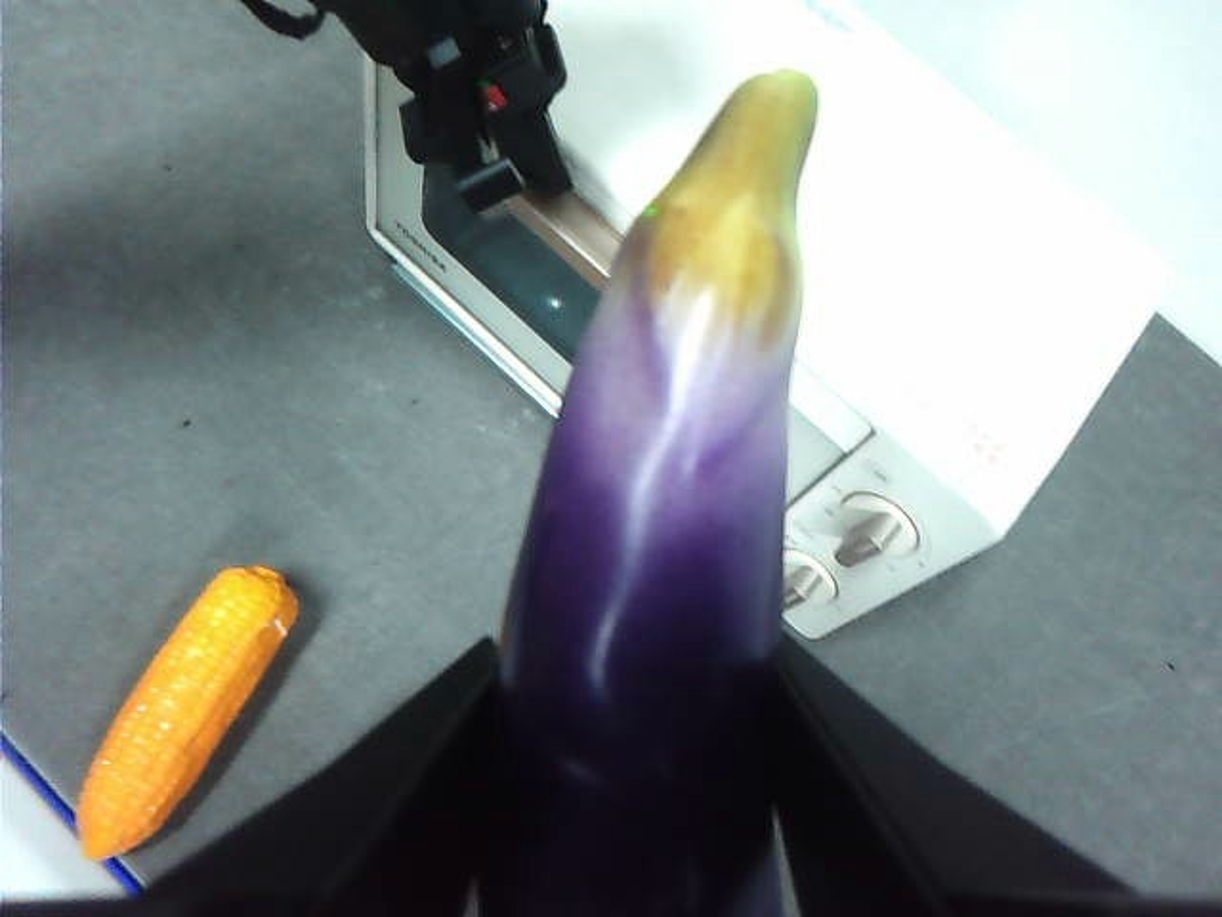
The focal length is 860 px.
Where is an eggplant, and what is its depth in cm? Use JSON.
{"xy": [659, 497], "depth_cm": 8.8}
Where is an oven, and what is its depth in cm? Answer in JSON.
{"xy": [993, 308], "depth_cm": 38.7}
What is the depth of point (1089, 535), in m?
0.611
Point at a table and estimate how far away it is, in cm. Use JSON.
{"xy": [191, 342], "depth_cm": 49.9}
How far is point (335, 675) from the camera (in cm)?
44.0
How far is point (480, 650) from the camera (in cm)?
11.5
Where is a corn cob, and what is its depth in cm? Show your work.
Location: (191, 707)
Edges: (137, 684), (222, 739)
Size in pixels = sqrt((222 - 137)^2 + (739 - 684)^2) = 101 px
Actual size ≈ 4.5 cm
Depth = focal length * actual size / size in pixels = 860 * 4.5 / 101 = 38.3 cm
